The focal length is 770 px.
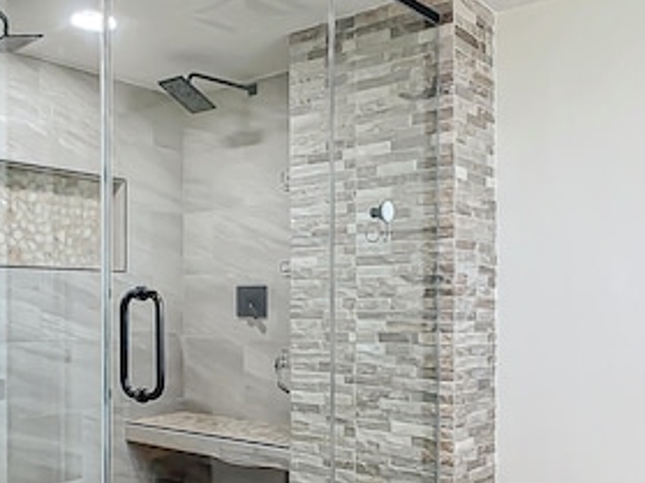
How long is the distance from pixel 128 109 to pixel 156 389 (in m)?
0.94

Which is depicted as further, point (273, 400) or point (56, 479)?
point (273, 400)

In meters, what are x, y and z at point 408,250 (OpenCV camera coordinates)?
(0.31, 0.04, 2.87)

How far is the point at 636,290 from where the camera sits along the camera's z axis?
9.00 feet

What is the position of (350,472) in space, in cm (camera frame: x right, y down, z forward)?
(10, 86, 280)

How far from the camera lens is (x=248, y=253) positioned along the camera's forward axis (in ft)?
9.13

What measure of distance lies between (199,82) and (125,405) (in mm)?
1135

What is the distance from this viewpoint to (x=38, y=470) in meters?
2.21

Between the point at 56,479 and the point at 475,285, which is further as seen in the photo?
the point at 475,285

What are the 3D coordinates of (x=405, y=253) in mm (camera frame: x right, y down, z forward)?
(298, 51, 2867)

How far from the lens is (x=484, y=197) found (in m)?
3.00

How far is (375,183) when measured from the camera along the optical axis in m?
2.87

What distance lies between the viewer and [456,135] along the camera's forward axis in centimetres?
286

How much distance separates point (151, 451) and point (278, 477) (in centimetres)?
52

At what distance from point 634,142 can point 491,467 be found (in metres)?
1.29

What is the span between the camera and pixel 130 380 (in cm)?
245

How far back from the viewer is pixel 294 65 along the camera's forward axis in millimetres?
2786

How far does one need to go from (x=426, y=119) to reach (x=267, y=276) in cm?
82

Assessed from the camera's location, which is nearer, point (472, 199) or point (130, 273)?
point (130, 273)

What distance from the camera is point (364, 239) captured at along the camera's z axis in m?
2.84

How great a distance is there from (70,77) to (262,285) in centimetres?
102
